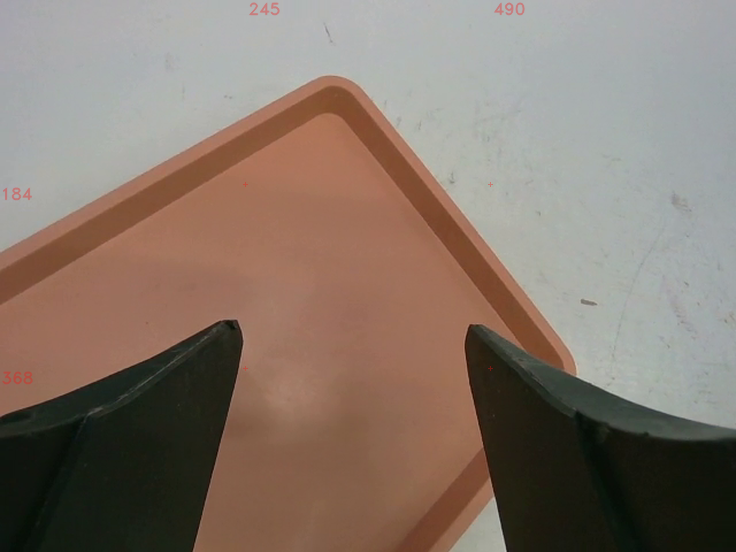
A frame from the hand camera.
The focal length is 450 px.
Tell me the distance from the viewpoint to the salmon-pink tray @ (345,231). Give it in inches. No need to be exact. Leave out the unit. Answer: 10
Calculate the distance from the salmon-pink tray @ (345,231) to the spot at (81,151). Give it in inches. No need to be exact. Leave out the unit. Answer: 6
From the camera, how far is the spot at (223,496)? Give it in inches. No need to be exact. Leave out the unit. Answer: 8
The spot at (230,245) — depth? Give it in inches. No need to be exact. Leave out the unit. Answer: 9
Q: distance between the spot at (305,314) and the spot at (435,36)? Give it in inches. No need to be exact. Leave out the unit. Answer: 9
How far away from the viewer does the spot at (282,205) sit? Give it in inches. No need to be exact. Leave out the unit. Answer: 10
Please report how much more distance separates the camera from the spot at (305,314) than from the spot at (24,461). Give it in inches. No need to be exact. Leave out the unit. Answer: 7
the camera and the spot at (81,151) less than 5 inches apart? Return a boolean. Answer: False
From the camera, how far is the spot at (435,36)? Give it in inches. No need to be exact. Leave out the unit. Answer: 13
